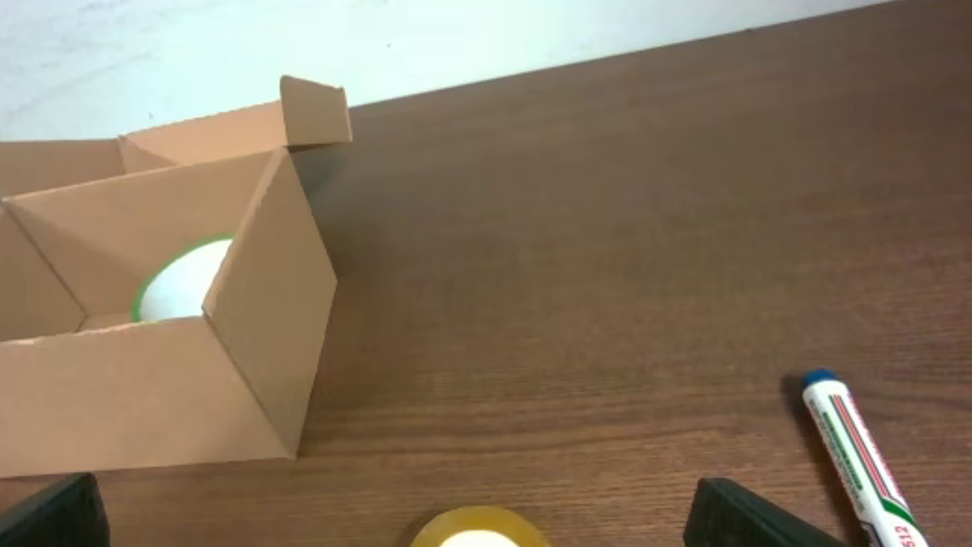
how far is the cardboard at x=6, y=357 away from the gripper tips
approx 0.232 metres
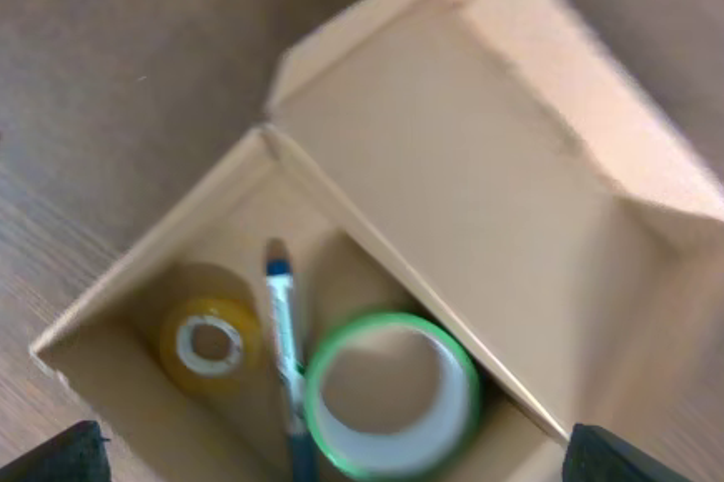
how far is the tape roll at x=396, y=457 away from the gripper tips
approx 0.226 metres
